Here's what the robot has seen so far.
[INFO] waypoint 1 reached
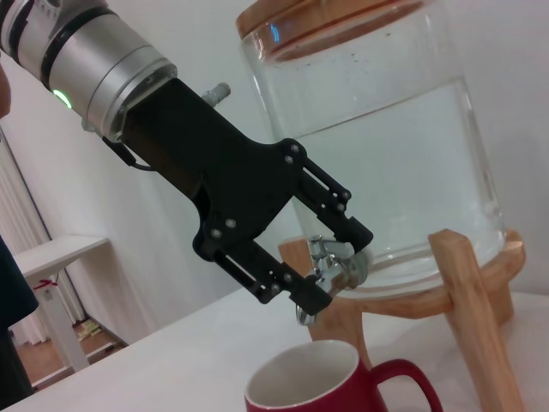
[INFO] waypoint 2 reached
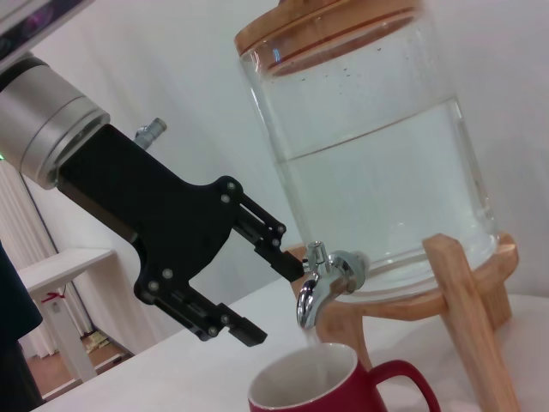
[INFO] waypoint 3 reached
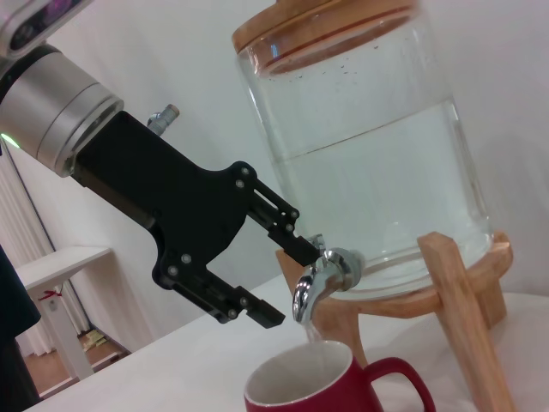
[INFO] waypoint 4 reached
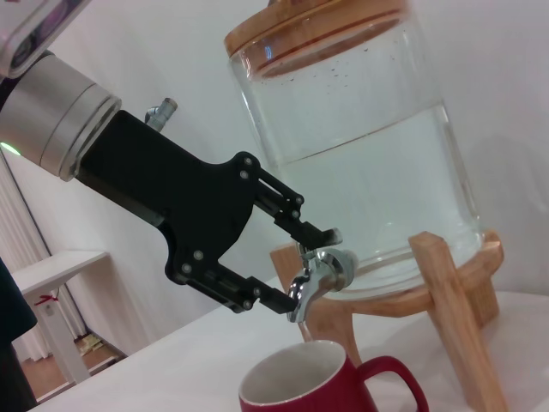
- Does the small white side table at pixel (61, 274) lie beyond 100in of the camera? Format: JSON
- {"result": false}
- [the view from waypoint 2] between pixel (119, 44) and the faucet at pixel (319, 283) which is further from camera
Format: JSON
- {"result": "pixel (119, 44)"}
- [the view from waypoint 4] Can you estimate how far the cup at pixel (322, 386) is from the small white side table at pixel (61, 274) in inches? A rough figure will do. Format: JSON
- {"result_in": 74}
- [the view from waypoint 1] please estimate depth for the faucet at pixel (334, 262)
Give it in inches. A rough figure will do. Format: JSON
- {"result_in": 15}
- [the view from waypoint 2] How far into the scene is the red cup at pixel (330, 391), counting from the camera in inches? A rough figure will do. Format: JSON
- {"result_in": 13}
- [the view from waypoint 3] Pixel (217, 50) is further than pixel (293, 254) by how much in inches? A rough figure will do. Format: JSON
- {"result_in": 19}
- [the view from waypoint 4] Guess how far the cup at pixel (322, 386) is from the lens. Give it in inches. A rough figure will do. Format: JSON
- {"result_in": 14}
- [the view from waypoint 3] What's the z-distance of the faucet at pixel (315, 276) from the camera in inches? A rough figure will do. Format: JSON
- {"result_in": 15}
